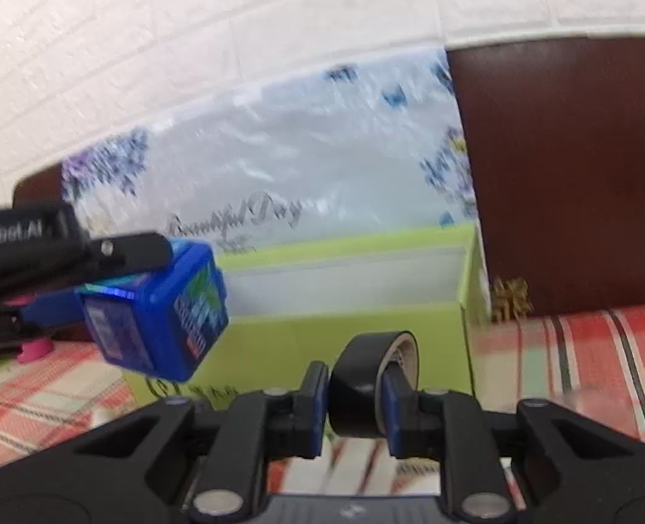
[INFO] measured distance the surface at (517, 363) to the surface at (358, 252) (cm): 17.1
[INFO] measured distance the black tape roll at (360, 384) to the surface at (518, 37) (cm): 35.4
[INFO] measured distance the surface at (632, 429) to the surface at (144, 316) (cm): 27.1
